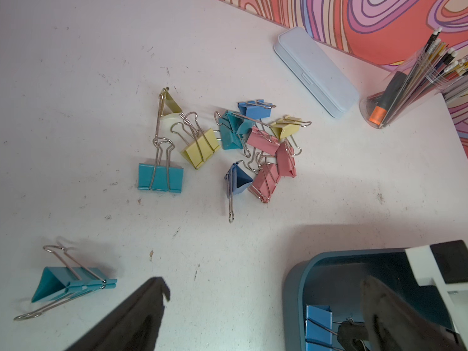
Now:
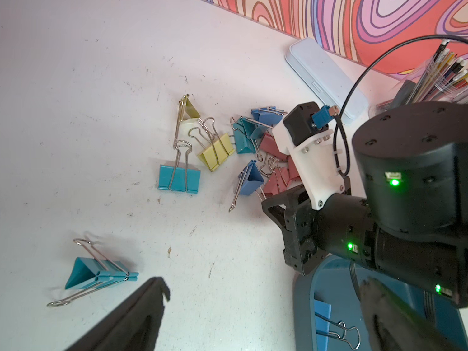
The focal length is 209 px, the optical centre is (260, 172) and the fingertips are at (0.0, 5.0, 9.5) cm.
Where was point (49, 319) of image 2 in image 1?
[18, 333]
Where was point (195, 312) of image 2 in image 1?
[180, 317]
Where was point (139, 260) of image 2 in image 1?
[118, 265]
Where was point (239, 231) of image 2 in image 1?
[226, 231]
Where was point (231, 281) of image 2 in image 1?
[218, 282]
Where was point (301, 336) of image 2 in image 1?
[290, 335]
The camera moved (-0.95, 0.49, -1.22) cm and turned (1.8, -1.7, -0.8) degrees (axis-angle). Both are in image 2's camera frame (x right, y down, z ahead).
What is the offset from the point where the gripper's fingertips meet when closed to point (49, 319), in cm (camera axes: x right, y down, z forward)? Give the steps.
In image 1: (18, 333)
Lens distortion: small
Without the rotation = (18, 333) rotated by (-1.8, 1.7, 0.8) degrees = (24, 335)
Disparity in x = 24 − 49 = -25 px
Pixels from centre = 24 − 260 = -236 px
Depth = (focal length × move right − pixels from centre × move ahead) ÷ disparity = (209 × (-0.95) − (-236) × (-1.22)) ÷ (-25) = (-198.55 − 287.92) ÷ (-25) = -486.47 ÷ (-25) = 19.5 cm
Right of the camera ≈ -19.9 cm
Down from the camera ≈ 12.9 cm
Offset = (right, down, depth) − fingertips = (-19.9, 12.9, 19.5) − (0.0, 5.0, 9.5) = (-19.9, 7.9, 10.0) cm
Is that point where the fingertips would close? no
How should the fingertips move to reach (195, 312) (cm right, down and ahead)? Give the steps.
In image 1: (180, 317)
Lens distortion: small
Without the rotation = (180, 317) rotated by (-1.8, 1.7, 0.8) degrees = (183, 324)
Disparity in x = 183 − 195 = -12 px
Pixels from centre = 183 − 260 = -77 px
Depth = (focal length × move right − pixels from centre × move ahead) ÷ disparity = (209 × (-0.95) − (-77) × (-1.22)) ÷ (-12) = (-198.55 − 93.94) ÷ (-12) = -292.49 ÷ (-12) = 24.4 cm
Right of the camera ≈ -7.6 cm
Down from the camera ≈ 15.4 cm
Offset = (right, down, depth) − fingertips = (-7.6, 15.4, 24.4) − (0.0, 5.0, 9.5) = (-7.6, 10.4, 14.9) cm
Is that point where the fingertips would close? no
